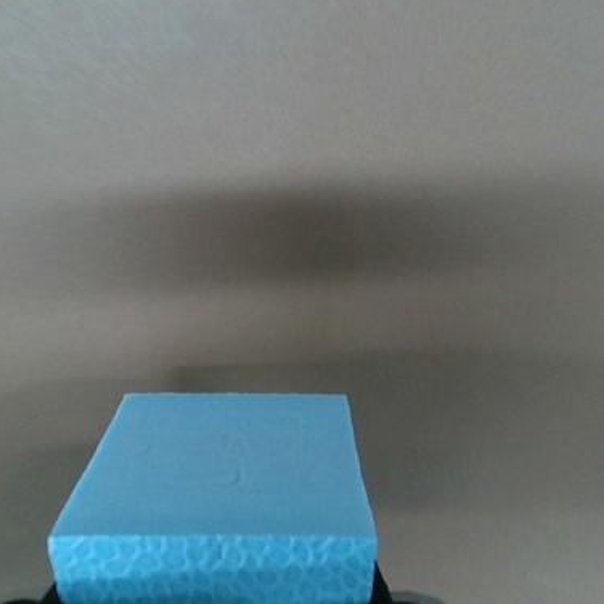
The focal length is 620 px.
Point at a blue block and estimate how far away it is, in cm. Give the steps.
Pixel: (216, 543)
Endpoints: (48, 546), (375, 546)
Apparent span = 375 - 48 = 327 px
Real span ~ 5.8 cm
Depth = focal length * real span / apparent span = 620 * 5.8 / 327 = 11.0 cm
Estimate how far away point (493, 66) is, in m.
0.17
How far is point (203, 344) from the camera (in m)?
0.20
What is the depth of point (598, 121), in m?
0.18
